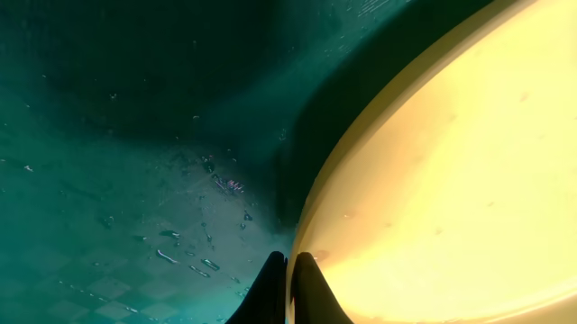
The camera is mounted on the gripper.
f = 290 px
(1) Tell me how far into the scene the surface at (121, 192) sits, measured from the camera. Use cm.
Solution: The surface at (121, 192) sits about 8.6 cm away.
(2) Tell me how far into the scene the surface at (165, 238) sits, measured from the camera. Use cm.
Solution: The surface at (165, 238) sits about 9.9 cm away.
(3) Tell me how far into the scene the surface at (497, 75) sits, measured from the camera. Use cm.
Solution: The surface at (497, 75) sits about 7.7 cm away.
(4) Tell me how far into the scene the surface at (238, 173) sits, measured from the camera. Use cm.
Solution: The surface at (238, 173) sits about 8.7 cm away.
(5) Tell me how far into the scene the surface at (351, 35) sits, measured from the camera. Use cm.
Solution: The surface at (351, 35) sits about 6.8 cm away.
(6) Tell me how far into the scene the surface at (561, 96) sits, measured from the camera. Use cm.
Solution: The surface at (561, 96) sits about 8.3 cm away.
